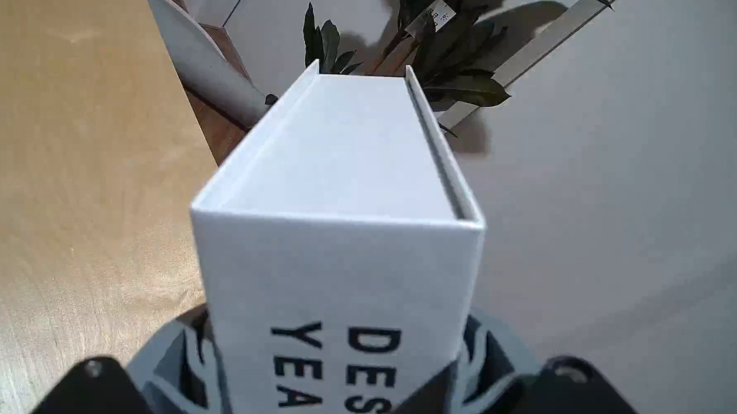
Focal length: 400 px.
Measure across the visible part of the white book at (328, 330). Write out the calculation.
True size ≈ 5.1 cm
Opposite edges: (218, 352), (469, 304)
Size in pixels = √((469 − 218)² + (352 − 304)²) = 256 px
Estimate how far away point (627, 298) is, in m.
1.101
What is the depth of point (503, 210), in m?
1.335
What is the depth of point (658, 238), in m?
1.041
